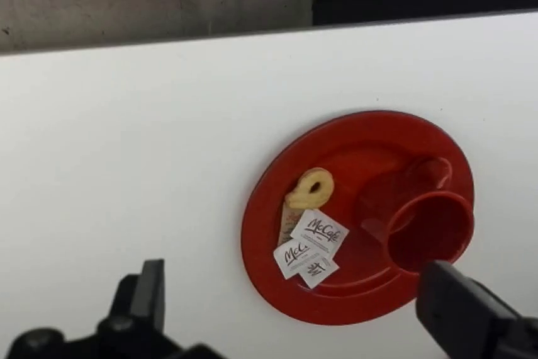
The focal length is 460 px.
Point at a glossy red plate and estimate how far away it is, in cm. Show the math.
Pixel: (261, 233)
Opposite edges: (288, 315), (412, 115)
Apparent size = sqrt((412 - 288)^2 + (315 - 115)^2) = 235 px
Physical size ≈ 26.0 cm
Distance = focal length * physical size / apparent size = 460 * 26.0 / 235 = 50.9 cm
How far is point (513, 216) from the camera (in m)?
0.55
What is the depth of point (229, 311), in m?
0.56
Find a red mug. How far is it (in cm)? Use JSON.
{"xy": [430, 230], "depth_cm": 50.0}
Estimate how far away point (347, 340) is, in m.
0.60
